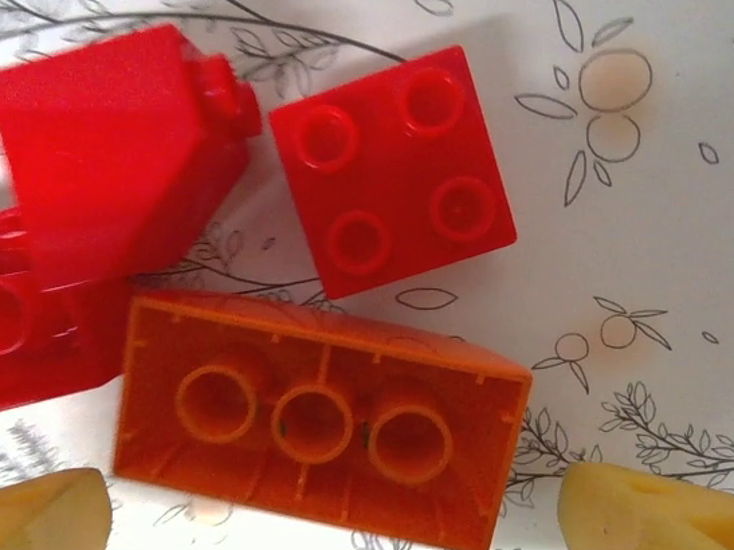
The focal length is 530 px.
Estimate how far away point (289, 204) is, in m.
0.101
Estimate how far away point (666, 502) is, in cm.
7.3
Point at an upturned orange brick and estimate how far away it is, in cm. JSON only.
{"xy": [318, 419], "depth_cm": 9.2}
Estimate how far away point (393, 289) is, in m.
0.102
